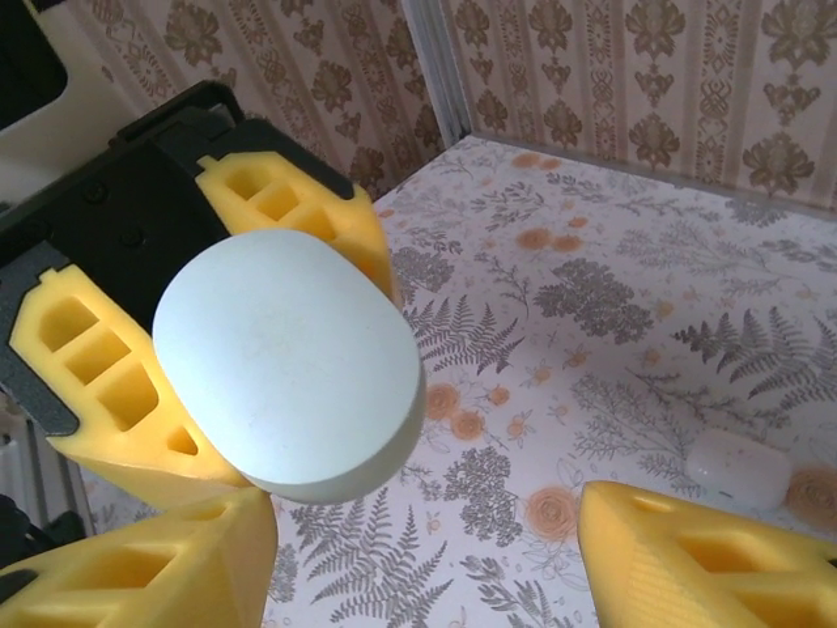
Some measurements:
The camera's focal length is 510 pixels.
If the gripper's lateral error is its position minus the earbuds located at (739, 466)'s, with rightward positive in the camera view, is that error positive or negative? negative
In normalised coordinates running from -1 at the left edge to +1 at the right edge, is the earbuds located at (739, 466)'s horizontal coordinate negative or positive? positive
